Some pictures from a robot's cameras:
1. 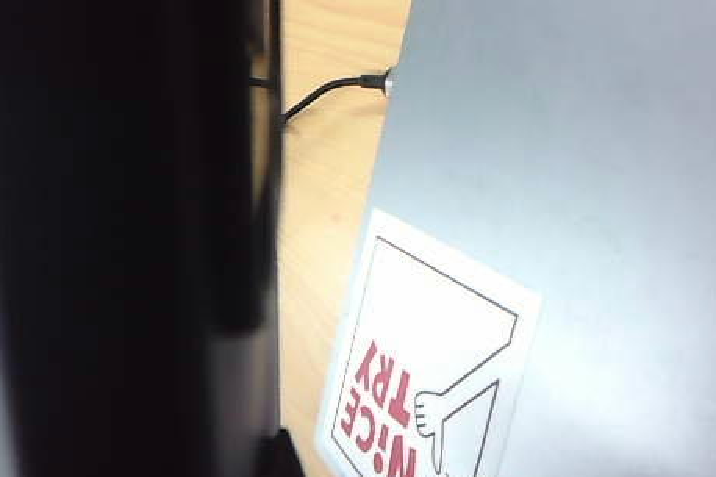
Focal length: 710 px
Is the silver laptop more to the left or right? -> right
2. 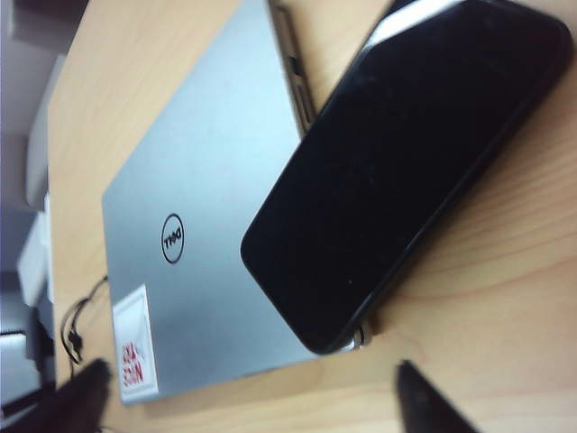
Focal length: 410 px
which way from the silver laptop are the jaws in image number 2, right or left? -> right
